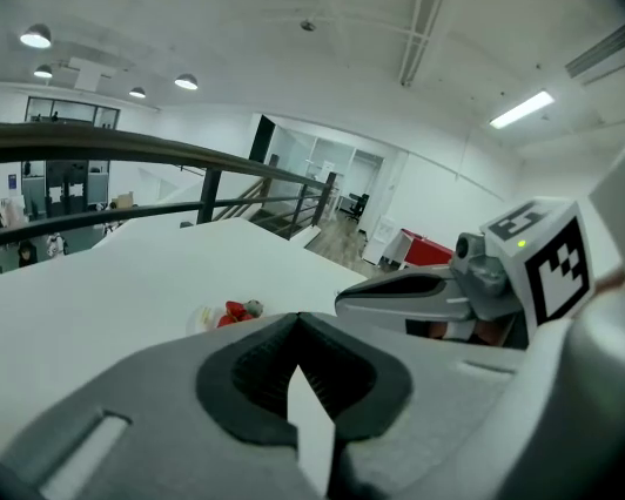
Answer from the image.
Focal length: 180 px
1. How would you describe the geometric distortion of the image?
The image shows strong wide-angle distortion, with straight lines appearing curved.
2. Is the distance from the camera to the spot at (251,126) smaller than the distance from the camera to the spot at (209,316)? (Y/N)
N
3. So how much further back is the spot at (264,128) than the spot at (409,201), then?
Around 1.06 m
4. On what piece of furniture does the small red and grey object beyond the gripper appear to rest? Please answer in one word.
Table
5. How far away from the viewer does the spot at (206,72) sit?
Around 2.87 m
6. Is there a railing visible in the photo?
Yes, a dark railing is visible.
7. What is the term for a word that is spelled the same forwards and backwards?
Such a word is called a palindrome.
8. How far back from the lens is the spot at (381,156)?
Around 4.51 m
